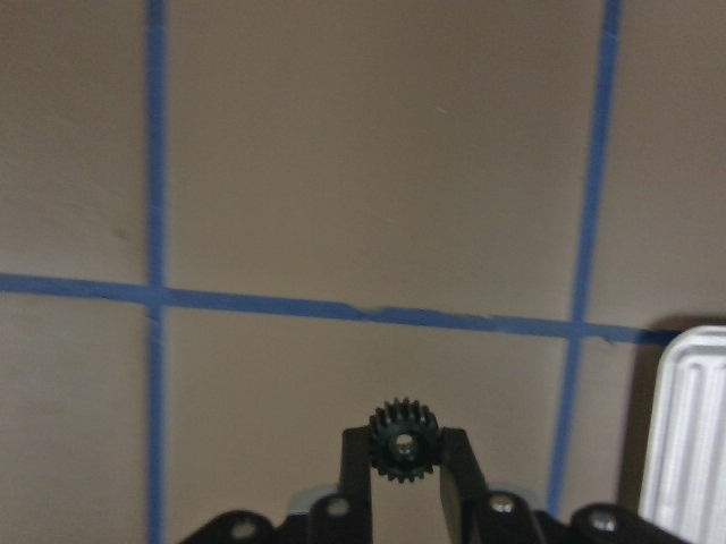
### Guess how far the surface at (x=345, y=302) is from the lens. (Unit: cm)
I'd say 30.4 centimeters.

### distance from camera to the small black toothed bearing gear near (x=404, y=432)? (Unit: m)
About 0.154 meters.

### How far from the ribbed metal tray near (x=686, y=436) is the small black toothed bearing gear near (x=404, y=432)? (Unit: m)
I'd say 0.268 meters.

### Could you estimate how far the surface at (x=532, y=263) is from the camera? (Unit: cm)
The depth is 30.7 centimeters.

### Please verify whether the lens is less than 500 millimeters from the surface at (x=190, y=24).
Yep.

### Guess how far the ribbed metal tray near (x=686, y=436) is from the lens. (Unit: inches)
13.1 inches or so.

